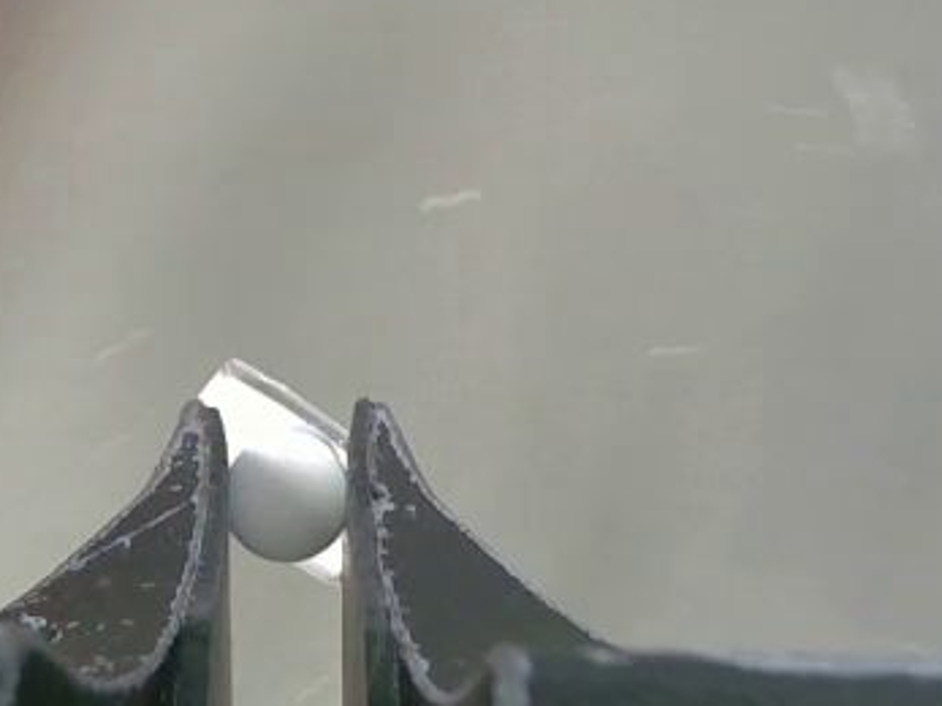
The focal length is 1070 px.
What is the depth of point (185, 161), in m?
0.49
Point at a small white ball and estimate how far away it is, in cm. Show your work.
Position in the image: (289, 476)
Edges: (287, 433), (287, 560)
Apparent size = 560 - 433 = 127 px
True size ≈ 1.5 cm
Depth = focal length × true size / apparent size = 1070 × 1.5 / 127 = 12.6 cm
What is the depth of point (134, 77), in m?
0.51
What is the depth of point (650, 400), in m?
0.43
